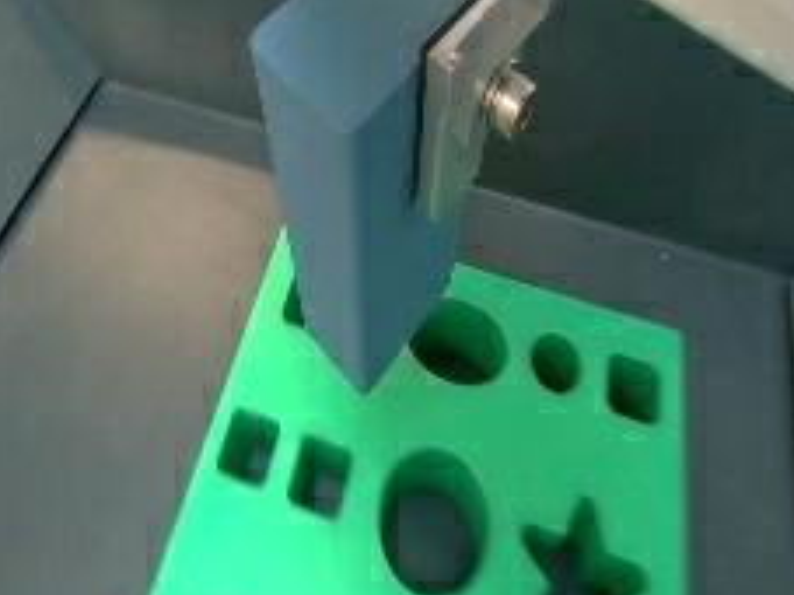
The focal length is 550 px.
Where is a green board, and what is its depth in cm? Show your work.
Location: (505, 509)
Edges: (201, 465), (683, 465)
Span in pixels = 683 - 201 = 482 px
Physical span ~ 23.7 cm
Depth = focal length * physical span / span in pixels = 550 * 23.7 / 482 = 27.0 cm
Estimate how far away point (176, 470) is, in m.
0.322
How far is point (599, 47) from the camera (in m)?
0.314
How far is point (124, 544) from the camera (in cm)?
30.6
